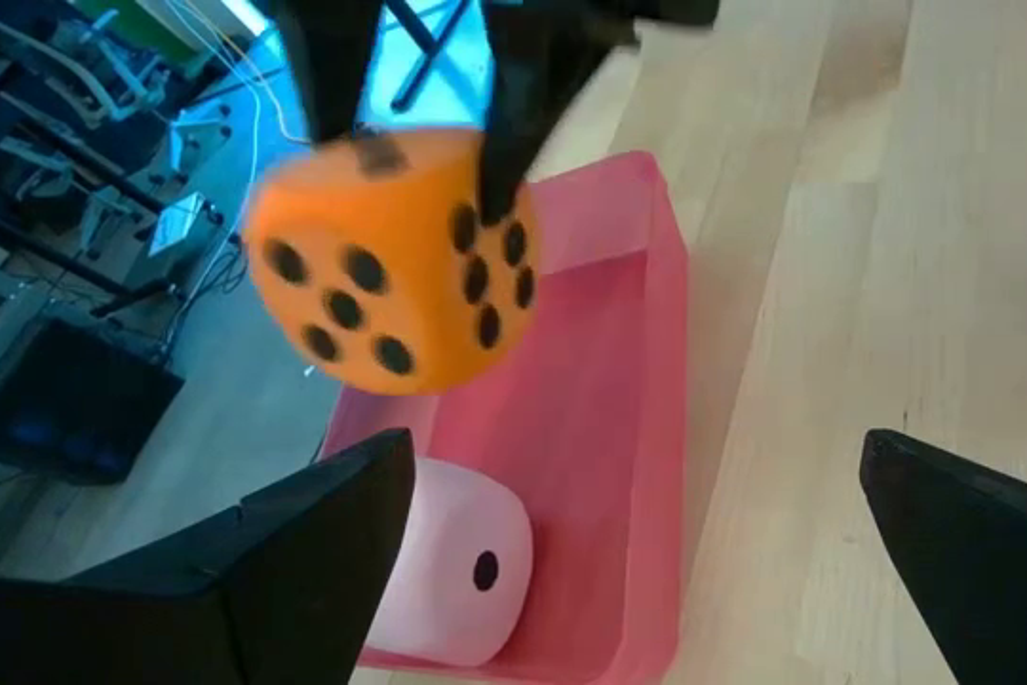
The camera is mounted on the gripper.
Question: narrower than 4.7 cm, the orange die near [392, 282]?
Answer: No

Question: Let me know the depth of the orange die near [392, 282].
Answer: 19.2 cm

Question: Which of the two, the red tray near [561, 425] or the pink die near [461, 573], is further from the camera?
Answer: The red tray

